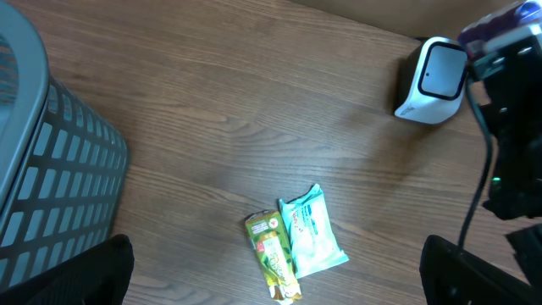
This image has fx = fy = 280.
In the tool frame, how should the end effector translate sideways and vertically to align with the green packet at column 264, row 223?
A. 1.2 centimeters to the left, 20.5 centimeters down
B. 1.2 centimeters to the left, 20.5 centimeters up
A.
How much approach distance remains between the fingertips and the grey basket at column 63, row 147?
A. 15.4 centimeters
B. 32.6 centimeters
A.
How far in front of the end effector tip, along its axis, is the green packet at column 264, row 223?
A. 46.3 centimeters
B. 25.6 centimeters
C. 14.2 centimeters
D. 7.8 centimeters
B.
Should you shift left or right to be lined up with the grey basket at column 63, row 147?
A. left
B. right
A.
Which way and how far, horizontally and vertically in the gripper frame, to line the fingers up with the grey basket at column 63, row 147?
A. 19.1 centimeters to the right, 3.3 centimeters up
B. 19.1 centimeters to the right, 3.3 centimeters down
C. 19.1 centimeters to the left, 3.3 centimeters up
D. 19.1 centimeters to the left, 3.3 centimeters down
D.
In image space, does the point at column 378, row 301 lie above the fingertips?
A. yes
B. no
B.
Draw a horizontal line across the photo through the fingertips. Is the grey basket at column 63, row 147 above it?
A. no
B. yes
B.
